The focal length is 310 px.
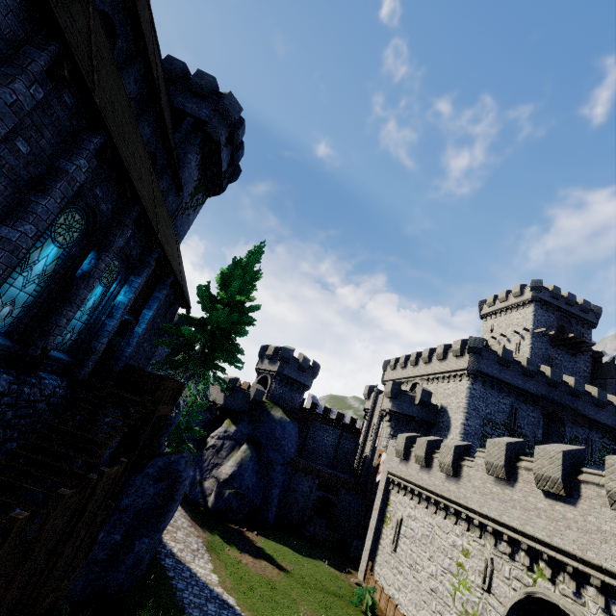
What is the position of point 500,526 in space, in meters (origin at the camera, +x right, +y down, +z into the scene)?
(9.60, 10.95, 15.41)

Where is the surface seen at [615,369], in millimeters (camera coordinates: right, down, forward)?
(40562, 8062, 40625)

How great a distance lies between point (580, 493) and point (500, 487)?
409 centimetres

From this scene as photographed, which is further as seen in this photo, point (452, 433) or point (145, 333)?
point (452, 433)

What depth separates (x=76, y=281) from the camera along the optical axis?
916 cm

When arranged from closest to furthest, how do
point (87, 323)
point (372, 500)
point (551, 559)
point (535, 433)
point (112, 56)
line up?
1. point (112, 56)
2. point (87, 323)
3. point (551, 559)
4. point (372, 500)
5. point (535, 433)

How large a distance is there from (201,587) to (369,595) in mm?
11270

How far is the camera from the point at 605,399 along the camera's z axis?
33156mm

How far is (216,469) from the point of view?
29.5 m

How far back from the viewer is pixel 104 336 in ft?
38.1

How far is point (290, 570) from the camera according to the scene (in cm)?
2172

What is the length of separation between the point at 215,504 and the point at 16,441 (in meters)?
22.8

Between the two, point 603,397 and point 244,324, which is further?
point 603,397

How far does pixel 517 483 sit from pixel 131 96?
978 inches

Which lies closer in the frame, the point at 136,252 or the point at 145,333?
the point at 136,252

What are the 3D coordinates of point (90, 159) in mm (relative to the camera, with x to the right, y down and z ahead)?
(-5203, -3565, 7383)

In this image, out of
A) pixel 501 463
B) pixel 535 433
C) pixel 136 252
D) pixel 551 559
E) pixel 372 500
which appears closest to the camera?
pixel 136 252

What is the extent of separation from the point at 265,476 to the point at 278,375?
1120 centimetres

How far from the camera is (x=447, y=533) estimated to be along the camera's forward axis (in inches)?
741

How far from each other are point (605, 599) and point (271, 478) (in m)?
25.2

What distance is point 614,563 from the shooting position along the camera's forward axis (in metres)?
10.8

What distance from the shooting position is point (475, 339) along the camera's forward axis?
32.2 metres

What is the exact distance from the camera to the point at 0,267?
625 centimetres
